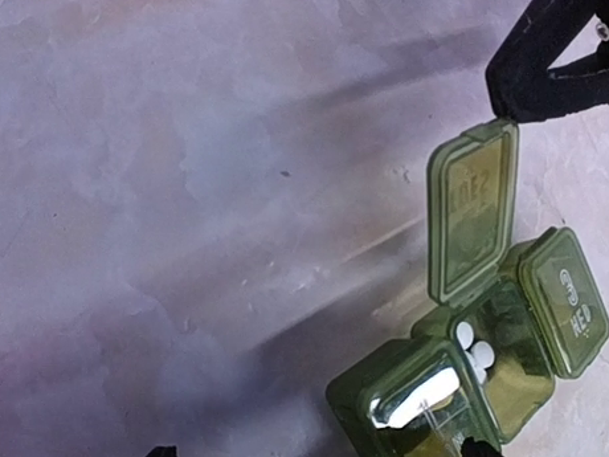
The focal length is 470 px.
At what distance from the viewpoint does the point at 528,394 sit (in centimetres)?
11.5

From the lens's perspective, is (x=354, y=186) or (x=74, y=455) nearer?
(x=74, y=455)

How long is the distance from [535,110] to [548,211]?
0.247 feet

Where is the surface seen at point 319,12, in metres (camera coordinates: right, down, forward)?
(0.005, -0.068, 0.136)

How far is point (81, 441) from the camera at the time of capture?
9.0 cm

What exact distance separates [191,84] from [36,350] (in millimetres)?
76

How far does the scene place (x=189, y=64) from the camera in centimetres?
11.7

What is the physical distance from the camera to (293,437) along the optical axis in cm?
10.8

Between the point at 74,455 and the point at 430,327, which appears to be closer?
the point at 74,455

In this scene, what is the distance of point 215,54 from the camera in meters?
0.12

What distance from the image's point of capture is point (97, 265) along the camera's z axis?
100mm

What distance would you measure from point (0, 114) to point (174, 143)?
4.6 cm

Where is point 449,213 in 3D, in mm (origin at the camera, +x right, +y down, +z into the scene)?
(30, -3, 94)

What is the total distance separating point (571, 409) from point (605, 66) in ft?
0.39

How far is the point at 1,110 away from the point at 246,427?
0.10 meters

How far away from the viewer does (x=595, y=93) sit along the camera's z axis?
0.10 meters

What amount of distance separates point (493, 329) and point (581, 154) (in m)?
0.10

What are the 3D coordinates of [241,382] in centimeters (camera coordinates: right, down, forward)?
(-1.5, 3.6, 10.6)

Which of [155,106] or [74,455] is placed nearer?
[74,455]

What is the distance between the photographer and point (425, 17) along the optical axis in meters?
0.15

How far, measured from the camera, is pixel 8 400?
0.09 m
